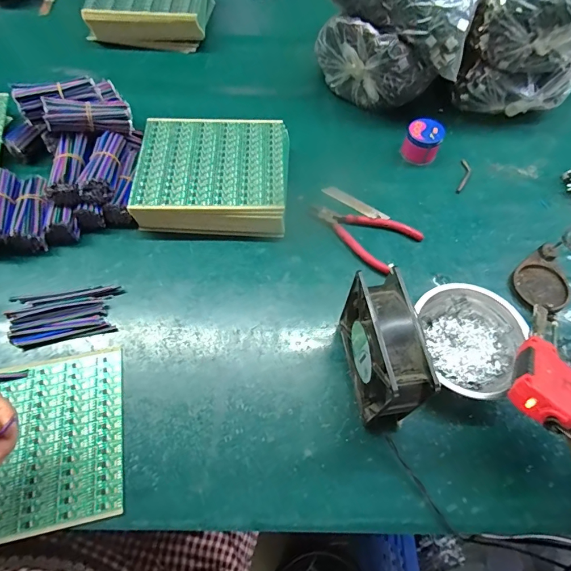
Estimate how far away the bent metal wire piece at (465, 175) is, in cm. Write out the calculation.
Edges: (464, 159), (458, 193)
Actual size: about 5.2 cm
Apparent size = sqrt((464 - 458)^2 + (193 - 159)^2) = 35 px
Focal length: about 390 px
Distance = focal length * actual size / apparent size = 390 * 5.2 / 35 = 57.9 cm
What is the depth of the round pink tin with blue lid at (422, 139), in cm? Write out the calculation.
Edges: (430, 118), (414, 165)
Actual size: about 7.4 cm
Apparent size = sqrt((430 - 414)^2 + (165 - 118)^2) = 50 px
Distance = focal length * actual size / apparent size = 390 * 7.4 / 50 = 57.7 cm
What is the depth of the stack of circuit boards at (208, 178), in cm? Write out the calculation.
Edges: (133, 178), (287, 178)
Actual size: about 21.7 cm
Apparent size = 287 - 133 = 154 px
Distance = focal length * actual size / apparent size = 390 * 21.7 / 154 = 55.0 cm
